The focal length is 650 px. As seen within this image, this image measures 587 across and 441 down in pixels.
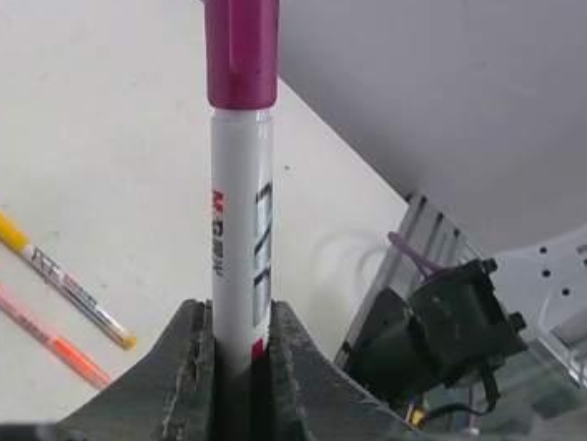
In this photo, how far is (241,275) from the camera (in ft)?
0.354

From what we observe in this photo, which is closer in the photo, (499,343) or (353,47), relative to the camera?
(499,343)

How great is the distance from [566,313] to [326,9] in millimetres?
447

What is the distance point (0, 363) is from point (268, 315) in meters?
0.324

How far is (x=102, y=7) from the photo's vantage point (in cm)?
63.8

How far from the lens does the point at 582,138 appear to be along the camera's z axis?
0.741 meters

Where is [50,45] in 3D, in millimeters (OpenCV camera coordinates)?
(-214, -153, 561)

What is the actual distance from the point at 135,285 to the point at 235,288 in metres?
0.384

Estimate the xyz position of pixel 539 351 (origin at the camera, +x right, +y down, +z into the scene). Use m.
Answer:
(0.301, 0.162, 0.820)

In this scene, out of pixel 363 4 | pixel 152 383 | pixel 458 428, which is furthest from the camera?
pixel 363 4

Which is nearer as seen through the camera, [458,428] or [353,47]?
[458,428]

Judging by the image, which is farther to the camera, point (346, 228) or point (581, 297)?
point (346, 228)

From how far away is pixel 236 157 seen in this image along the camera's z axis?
101 millimetres

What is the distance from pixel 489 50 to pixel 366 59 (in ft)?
0.446

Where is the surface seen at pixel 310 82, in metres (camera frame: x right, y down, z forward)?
(0.019, -0.169, 0.811)

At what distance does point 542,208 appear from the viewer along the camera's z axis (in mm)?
795

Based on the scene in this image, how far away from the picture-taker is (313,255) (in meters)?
0.627

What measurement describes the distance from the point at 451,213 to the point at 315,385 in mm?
769

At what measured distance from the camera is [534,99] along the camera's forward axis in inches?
29.00

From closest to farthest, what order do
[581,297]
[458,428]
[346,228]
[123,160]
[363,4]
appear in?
[581,297] → [123,160] → [458,428] → [346,228] → [363,4]

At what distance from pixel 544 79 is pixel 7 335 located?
0.599 m

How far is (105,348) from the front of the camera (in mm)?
430

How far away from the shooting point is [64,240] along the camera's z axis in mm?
457
